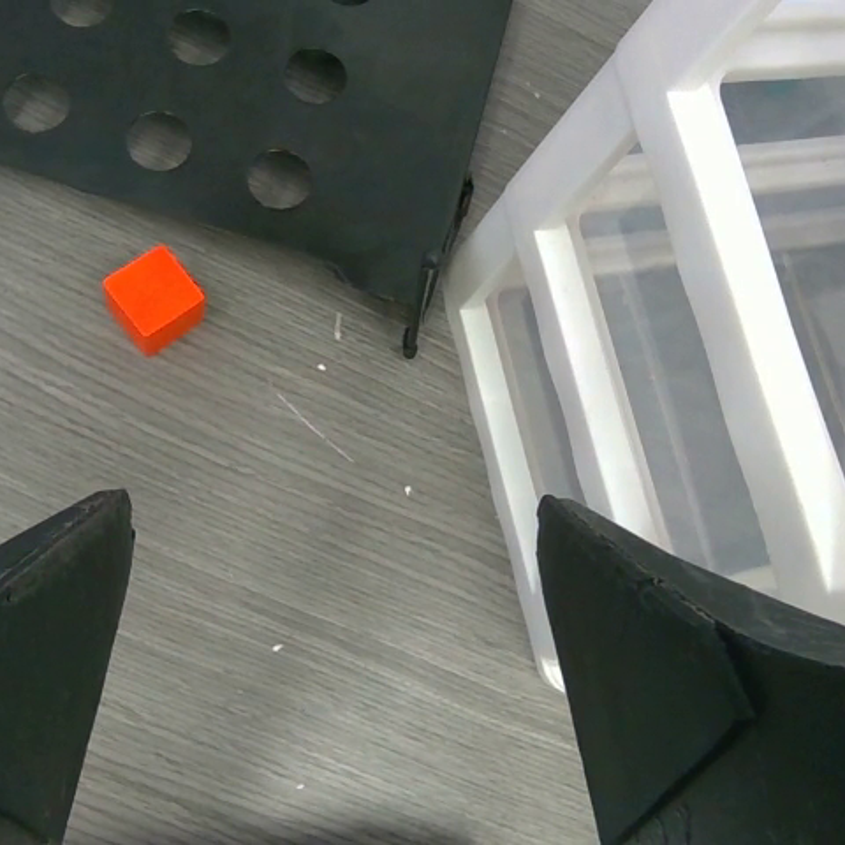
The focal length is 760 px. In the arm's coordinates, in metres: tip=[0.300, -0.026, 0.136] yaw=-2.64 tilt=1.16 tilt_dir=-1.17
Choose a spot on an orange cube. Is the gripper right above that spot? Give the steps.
Orange cube: pixel (155, 298)
Spot straight below the gripper: (257, 573)
Offset right in the image ≈ -0.040 m
Offset up in the image ≈ 0.087 m
Image right, in the arm's axes = (cos(yaw), sin(yaw)) = (cos(-2.64), sin(-2.64)) = (-0.877, -0.481)
Image up, in the arm's axes = (-sin(yaw), cos(yaw)) = (0.481, -0.877)
Move = offset right · image right + offset up · image up = -0.040 · (-0.877, -0.481) + 0.087 · (0.481, -0.877) = (0.077, -0.057) m
Goal = tip + move = (0.300, -0.026) + (0.077, -0.057) = (0.377, -0.083) m
Length of the move = √(0.077² + (-0.057)²) = 0.096 m
Lined up (within 0.02 m)? 0.096 ≥ 0.02, so no
